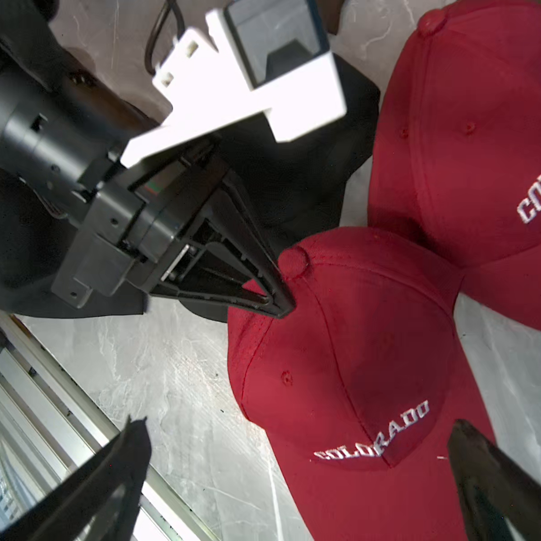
(1) Along the approach axis, how far is the red cap @ (350, 376) ahead of the jaws?
Solution: Approx. 57 mm
(2) Does reaching the red cap @ (350, 376) mean moving the hand left or right?
Solution: Right
